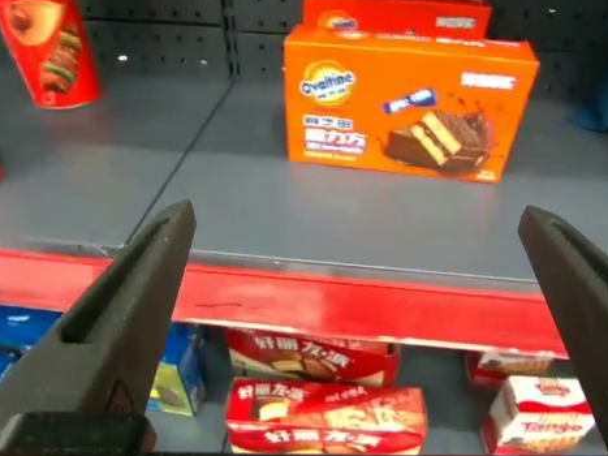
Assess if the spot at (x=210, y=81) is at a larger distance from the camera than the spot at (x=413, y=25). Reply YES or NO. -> YES
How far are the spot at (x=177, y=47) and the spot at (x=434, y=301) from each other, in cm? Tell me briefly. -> About 42 centimetres, straight-line.
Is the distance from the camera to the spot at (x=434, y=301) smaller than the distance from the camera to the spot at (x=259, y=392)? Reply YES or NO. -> YES
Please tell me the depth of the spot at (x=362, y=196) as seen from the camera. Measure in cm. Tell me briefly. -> Looks like 33 centimetres.
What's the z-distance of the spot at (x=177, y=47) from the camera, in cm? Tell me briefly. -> Looks like 51 centimetres.
